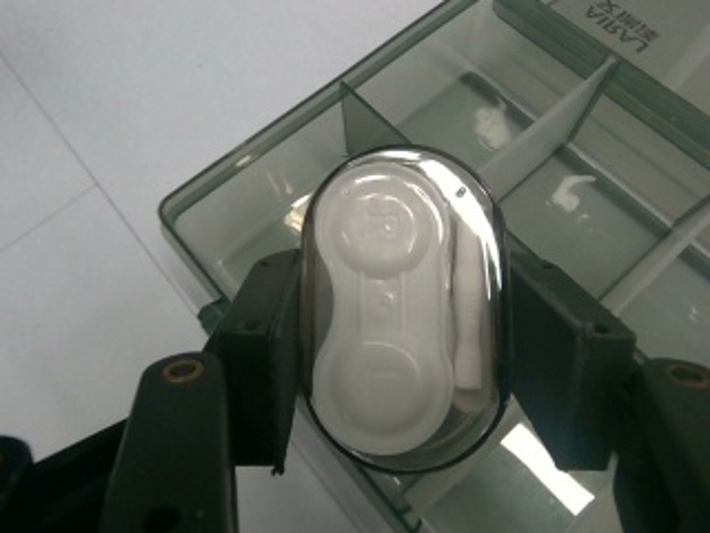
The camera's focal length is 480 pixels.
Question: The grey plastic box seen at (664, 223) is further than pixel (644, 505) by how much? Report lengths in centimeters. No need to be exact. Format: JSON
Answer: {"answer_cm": 10}

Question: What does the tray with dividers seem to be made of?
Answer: It seems to be made of see-through plastic.

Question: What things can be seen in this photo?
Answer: A gripper, an oval case with white pieces inside, a divided box, and a pale surface.

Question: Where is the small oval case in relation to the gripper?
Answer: It is held between the gripper's two jaws.

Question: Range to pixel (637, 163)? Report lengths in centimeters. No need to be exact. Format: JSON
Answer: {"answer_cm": 17}

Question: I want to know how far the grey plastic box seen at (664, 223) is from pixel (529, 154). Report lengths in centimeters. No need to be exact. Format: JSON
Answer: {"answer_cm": 6}

